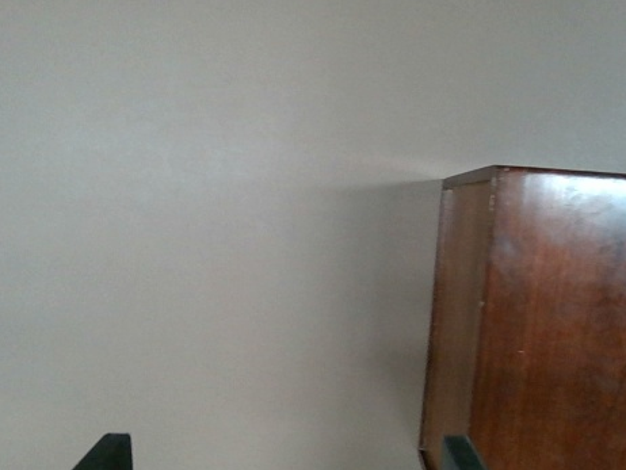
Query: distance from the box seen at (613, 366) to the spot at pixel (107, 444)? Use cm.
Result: About 42.0 cm, straight-line.
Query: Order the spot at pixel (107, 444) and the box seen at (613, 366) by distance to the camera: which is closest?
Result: The nearer one is the spot at pixel (107, 444).
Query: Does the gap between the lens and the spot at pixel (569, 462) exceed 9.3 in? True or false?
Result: true
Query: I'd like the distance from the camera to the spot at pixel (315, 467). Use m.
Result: Roughly 0.659 m.
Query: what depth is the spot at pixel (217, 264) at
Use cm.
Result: I'd say 65.4 cm.
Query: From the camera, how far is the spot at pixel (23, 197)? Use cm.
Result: Looks like 66.1 cm.
